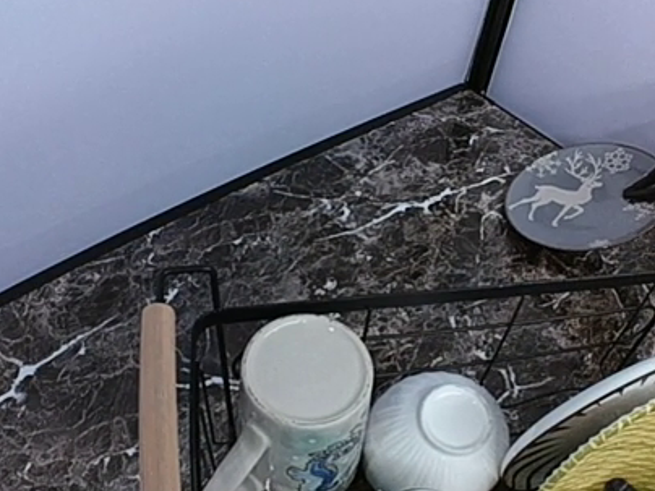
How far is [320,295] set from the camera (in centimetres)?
54.9

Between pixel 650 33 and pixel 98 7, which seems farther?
pixel 650 33

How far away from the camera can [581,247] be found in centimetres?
58.5

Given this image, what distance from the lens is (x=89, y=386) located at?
0.45 m

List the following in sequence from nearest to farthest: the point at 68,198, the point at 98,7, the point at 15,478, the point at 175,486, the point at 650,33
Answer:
the point at 175,486 → the point at 15,478 → the point at 98,7 → the point at 68,198 → the point at 650,33

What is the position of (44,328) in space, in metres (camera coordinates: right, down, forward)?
(-0.271, 0.080, 0.484)

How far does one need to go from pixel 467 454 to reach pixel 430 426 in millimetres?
33

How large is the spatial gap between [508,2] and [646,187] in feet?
1.32

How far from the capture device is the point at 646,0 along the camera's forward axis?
63.2cm

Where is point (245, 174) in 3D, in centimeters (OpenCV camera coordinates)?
(-10.2, -8.8, 68.1)

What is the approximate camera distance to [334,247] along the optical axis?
596 millimetres

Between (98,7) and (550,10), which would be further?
(550,10)

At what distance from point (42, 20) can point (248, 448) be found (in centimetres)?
36.4

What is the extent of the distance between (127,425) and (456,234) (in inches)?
15.99

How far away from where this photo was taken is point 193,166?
24.27 inches

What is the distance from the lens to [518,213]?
0.64 m

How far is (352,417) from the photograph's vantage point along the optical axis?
0.30 meters

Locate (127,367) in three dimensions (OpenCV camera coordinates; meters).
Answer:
(-0.180, 0.109, 0.470)

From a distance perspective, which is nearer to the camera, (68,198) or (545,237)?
(68,198)

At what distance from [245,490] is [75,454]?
0.590ft

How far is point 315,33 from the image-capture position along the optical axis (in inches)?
24.07

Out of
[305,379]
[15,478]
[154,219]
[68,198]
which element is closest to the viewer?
[305,379]

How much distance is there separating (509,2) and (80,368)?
79.0cm
